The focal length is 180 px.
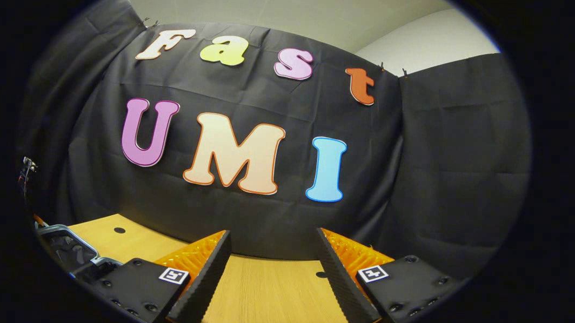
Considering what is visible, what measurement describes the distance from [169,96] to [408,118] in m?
1.307

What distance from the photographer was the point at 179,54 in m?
0.586

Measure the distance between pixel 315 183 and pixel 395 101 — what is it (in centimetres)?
83.3

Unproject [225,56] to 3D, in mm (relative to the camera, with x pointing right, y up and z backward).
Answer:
(-292, 573, -657)

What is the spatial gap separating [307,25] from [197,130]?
2314 millimetres

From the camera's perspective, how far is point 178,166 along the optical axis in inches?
21.85

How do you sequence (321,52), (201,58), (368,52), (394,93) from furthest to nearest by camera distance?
(368,52)
(394,93)
(321,52)
(201,58)

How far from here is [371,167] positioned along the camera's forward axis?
0.796m

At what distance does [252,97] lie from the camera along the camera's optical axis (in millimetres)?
678

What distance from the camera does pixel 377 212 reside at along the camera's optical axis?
2.780ft

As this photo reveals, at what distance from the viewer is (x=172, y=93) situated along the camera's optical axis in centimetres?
56.1

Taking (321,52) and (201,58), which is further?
(321,52)

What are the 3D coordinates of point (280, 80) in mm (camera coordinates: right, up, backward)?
(-28, 431, -733)

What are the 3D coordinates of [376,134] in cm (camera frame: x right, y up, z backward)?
(47.9, 15.7, -83.6)

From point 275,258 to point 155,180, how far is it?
24.61 inches

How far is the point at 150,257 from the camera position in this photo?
1.207 feet

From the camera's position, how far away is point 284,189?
0.666 metres

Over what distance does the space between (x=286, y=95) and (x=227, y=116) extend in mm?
290

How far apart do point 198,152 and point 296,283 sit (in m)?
0.679

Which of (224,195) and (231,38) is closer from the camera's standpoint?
(224,195)

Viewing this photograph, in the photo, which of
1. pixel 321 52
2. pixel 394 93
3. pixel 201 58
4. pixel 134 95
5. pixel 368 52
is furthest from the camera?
pixel 368 52

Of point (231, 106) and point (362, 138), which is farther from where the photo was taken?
point (362, 138)

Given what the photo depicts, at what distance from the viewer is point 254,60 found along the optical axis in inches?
27.44
